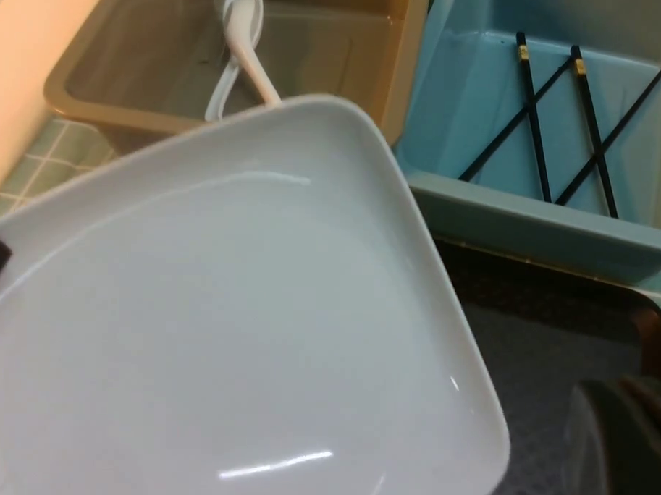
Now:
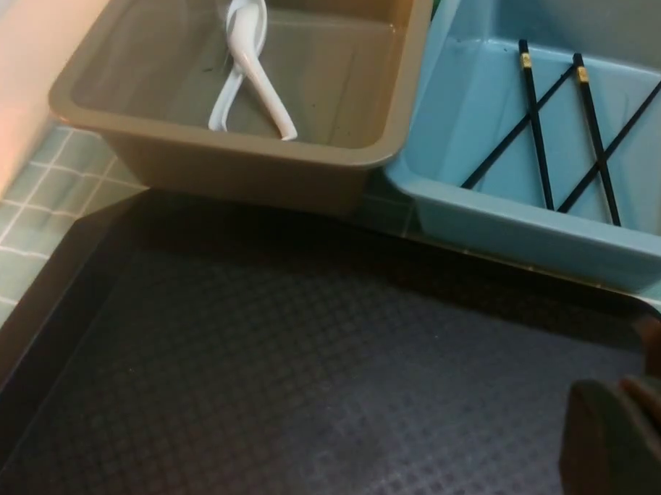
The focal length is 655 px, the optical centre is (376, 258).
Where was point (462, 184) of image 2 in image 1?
[460, 176]
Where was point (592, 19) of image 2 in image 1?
[590, 11]
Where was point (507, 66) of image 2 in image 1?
[504, 58]
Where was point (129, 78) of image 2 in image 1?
[125, 70]
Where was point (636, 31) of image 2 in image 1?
[634, 23]
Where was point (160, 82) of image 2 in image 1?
[156, 74]
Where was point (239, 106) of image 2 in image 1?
[235, 98]
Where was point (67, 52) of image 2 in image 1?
[62, 44]
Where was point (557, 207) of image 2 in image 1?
[554, 199]
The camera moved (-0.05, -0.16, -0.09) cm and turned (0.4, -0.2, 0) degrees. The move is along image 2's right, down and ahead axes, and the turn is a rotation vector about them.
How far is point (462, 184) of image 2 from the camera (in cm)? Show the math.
In image 1: (460, 176)
Lens distortion: small
Without the rotation = (460, 176) rotated by (-0.4, 0.2, 0) degrees = (462, 181)
Disparity in y = 181 - 184 = -3 px, too small to triangulate
Depth by eye ~ 49.7 cm
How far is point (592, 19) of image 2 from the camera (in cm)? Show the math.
In image 1: (590, 11)
Lens distortion: small
Without the rotation = (590, 11) rotated by (-0.4, 0.2, 0) degrees = (592, 16)
Disparity in y = 16 - 19 = -3 px, too small to triangulate
Depth by eye ~ 55.6 cm
